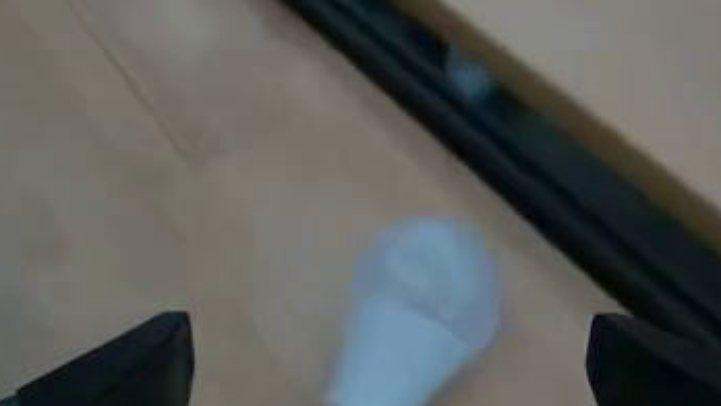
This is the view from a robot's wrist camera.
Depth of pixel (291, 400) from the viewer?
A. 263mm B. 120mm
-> A.
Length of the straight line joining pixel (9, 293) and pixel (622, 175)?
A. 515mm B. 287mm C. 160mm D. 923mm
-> B.
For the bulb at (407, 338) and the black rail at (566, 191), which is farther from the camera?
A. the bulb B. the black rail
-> B.
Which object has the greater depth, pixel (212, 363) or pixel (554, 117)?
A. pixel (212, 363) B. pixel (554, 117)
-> B.
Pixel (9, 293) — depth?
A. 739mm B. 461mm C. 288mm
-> C.
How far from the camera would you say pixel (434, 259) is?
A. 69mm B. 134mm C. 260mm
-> C.
